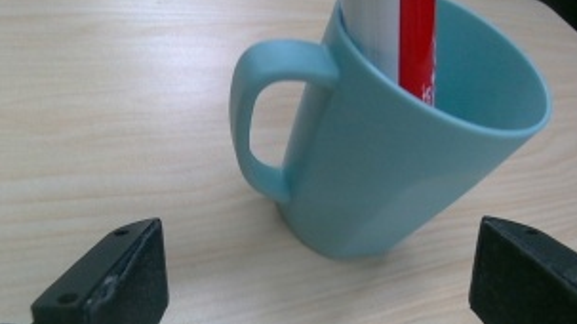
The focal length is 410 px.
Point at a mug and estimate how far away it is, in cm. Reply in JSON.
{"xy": [391, 153], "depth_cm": 14.0}
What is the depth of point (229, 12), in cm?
30.3
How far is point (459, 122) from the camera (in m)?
0.123
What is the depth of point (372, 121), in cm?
13.5
